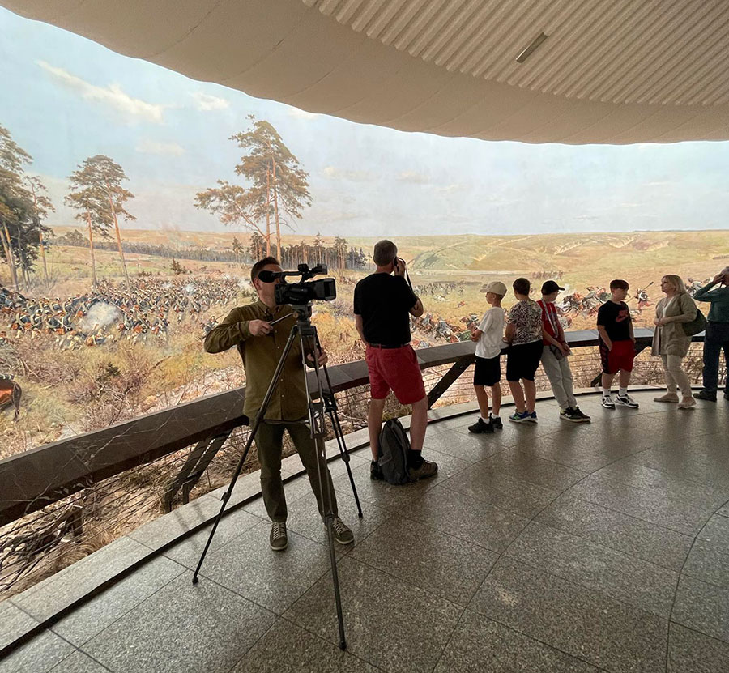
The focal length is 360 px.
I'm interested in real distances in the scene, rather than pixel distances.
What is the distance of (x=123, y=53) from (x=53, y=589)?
105 inches

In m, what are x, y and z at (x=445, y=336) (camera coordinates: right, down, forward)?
(2.49, 0.00, 11.09)

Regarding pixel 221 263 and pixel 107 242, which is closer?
pixel 107 242

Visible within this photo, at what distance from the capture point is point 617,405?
338 centimetres

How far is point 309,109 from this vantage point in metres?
2.95

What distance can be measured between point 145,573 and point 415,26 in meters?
3.47

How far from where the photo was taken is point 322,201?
12.0 m

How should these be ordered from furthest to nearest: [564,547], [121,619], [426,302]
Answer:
[426,302] → [564,547] → [121,619]

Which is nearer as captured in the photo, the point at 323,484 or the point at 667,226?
the point at 323,484

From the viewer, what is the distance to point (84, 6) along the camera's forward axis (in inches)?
67.0

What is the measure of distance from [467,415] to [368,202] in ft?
38.4

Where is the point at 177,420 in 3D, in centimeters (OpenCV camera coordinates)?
(-96, 43, 184)

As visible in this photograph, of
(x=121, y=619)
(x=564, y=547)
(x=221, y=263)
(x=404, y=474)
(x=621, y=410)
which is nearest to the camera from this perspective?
(x=121, y=619)

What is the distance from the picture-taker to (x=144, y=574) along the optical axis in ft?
4.90

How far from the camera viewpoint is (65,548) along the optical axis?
1937mm

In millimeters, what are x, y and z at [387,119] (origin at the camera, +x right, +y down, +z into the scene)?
(210, -1976, 3268)

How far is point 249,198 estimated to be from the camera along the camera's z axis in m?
8.95

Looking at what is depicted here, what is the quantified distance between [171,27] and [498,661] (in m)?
3.11

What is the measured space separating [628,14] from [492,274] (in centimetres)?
1206

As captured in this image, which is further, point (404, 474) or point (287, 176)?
point (287, 176)

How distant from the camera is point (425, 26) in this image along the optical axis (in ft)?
8.09

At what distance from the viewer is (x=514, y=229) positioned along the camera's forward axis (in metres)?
15.9

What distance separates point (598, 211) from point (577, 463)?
17346 millimetres
